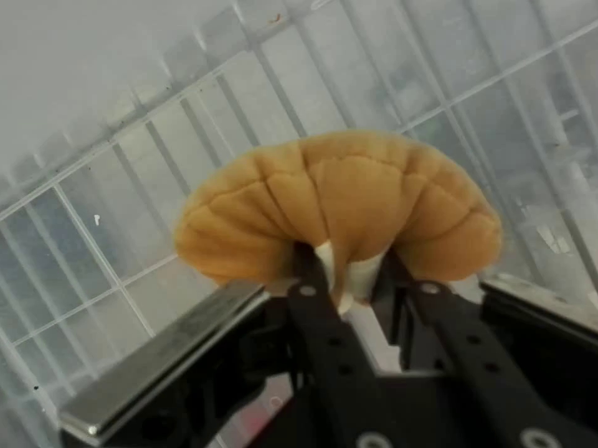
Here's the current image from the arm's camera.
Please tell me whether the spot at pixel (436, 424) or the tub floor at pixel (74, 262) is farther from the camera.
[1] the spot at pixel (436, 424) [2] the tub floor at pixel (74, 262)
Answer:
2
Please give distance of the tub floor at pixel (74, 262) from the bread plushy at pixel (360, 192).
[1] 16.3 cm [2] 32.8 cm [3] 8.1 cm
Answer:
1
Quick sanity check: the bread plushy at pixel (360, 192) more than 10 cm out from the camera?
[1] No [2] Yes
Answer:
2
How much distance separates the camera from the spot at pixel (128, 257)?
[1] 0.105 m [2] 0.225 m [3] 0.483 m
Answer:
2
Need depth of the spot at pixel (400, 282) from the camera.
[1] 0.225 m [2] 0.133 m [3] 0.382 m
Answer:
2
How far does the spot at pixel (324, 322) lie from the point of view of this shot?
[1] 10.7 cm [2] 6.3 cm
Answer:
1
